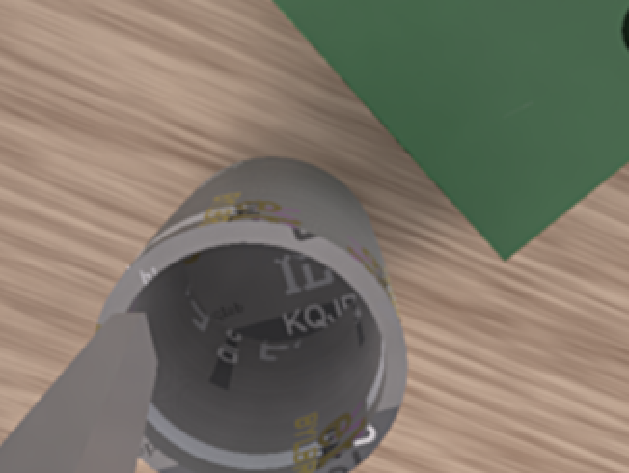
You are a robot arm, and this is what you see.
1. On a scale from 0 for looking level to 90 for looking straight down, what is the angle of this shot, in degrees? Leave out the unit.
71
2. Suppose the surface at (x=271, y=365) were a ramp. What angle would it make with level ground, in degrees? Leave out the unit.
87
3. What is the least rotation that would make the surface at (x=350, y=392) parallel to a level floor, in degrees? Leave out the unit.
88
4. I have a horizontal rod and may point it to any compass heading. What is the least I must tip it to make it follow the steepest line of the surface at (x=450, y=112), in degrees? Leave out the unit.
0
